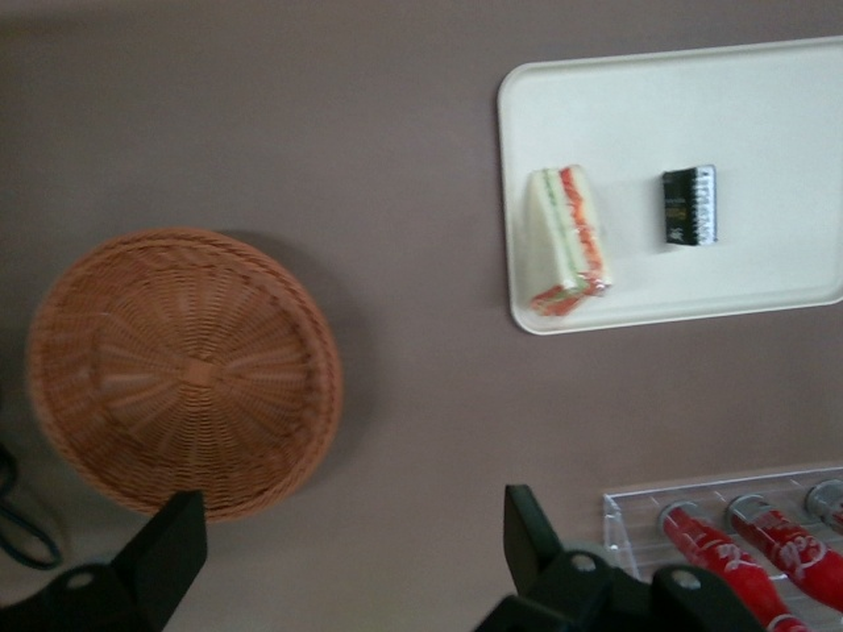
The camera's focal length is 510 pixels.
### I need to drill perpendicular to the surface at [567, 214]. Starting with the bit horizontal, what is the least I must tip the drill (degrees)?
40

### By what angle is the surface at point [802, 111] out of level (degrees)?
0

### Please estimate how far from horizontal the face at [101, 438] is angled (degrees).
58

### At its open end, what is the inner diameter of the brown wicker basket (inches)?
11

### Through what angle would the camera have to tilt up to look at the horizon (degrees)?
79

